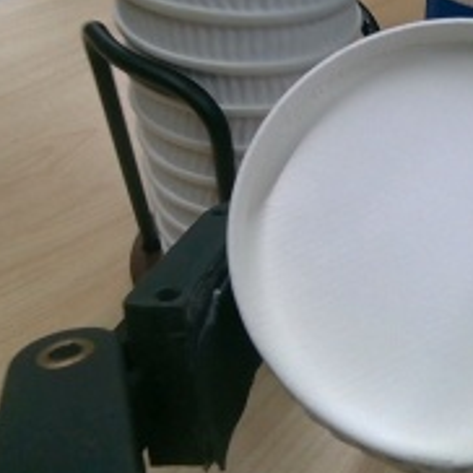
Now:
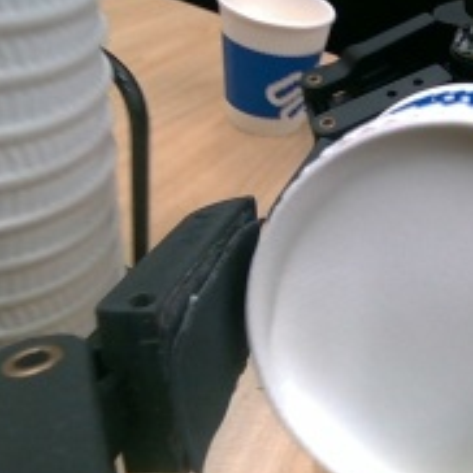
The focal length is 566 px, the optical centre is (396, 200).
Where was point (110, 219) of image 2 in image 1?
hidden
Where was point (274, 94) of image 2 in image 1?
out of view
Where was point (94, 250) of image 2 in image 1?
hidden
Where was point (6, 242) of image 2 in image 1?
hidden
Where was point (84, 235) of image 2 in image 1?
hidden
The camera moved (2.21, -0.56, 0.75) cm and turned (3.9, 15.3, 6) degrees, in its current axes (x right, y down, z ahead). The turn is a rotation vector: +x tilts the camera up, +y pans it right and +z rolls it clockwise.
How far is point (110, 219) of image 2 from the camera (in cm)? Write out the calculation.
Match in image 1: hidden, so can't triangulate
Depth by eye ≈ 19.6 cm
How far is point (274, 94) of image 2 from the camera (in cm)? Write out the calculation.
Match in image 1: out of view, so can't triangulate
Depth by eye ≈ 39.4 cm
